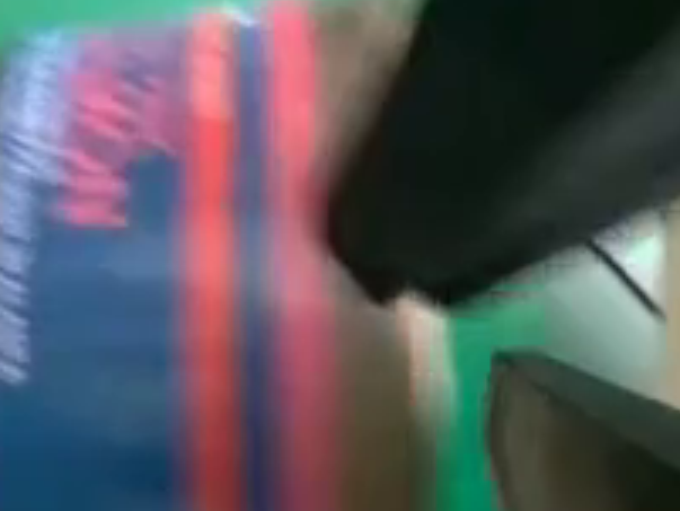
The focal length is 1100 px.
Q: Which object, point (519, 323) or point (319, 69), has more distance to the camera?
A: Point (519, 323)
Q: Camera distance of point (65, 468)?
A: Approx. 0.101 m
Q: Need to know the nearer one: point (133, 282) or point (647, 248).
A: Point (133, 282)
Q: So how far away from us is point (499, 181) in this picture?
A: Approx. 0.091 m
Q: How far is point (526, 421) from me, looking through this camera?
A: Approx. 0.106 m
